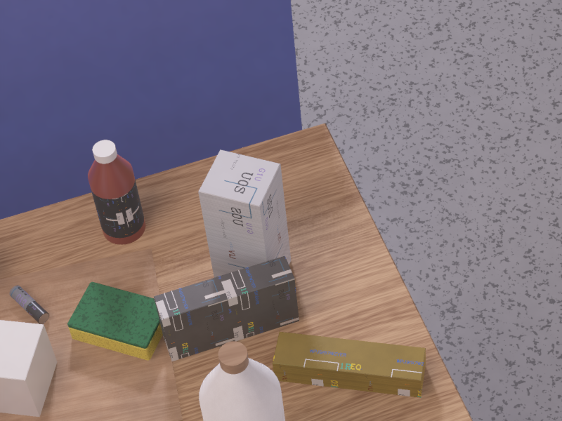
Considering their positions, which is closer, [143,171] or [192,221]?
[192,221]

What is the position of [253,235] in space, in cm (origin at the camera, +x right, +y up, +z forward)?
(-3.5, -3.1, 174.5)

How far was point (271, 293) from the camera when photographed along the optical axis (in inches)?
69.21

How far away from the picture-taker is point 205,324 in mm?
1761

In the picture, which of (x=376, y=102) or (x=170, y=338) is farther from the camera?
(x=376, y=102)

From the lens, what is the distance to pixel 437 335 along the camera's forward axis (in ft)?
8.91

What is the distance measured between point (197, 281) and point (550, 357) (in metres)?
1.02

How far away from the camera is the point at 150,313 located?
180.7 centimetres

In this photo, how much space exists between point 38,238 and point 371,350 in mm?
512

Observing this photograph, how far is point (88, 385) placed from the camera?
5.853 ft

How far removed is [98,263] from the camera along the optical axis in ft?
6.26

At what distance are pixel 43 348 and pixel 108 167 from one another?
0.826 feet

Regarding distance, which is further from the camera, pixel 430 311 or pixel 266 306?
pixel 430 311

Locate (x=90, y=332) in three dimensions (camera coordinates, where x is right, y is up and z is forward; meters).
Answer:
(-0.244, -0.157, 1.797)

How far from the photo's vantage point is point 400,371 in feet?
5.64

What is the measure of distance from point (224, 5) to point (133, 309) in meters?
0.50

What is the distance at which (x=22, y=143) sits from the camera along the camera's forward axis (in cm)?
211.7
